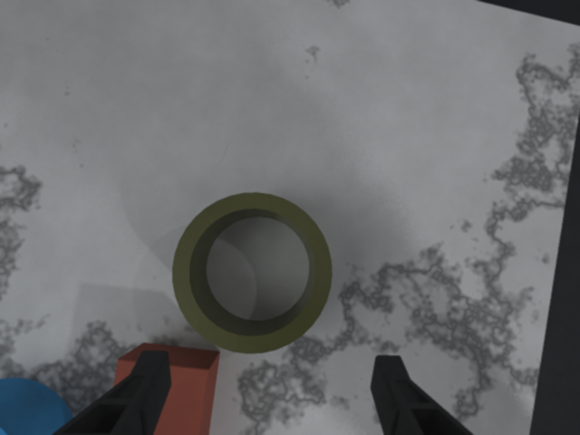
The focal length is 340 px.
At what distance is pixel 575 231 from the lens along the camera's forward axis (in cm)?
119.1

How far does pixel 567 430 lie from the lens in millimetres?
1118

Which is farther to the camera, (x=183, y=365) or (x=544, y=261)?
(x=544, y=261)

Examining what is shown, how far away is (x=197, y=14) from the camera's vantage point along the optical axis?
27.3 centimetres

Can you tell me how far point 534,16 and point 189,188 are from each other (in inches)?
12.31

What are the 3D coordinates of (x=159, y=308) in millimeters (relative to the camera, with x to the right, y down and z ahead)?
(-95, 66, 247)

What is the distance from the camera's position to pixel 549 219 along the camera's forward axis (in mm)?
262

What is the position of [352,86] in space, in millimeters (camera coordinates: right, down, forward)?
(50, -104, 269)

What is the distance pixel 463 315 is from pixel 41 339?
0.31m

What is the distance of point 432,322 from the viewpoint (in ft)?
0.82

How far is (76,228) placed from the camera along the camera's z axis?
0.25 meters

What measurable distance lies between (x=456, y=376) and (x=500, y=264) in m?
0.09

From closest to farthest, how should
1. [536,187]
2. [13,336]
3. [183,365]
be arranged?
[183,365]
[13,336]
[536,187]

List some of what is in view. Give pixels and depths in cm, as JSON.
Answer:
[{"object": "block", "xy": [186, 389], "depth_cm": 20.4}]

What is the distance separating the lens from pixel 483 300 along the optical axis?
0.25 m

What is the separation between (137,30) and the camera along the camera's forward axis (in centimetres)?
27.0

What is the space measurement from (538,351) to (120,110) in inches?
14.29

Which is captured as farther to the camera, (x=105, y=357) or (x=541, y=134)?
(x=541, y=134)
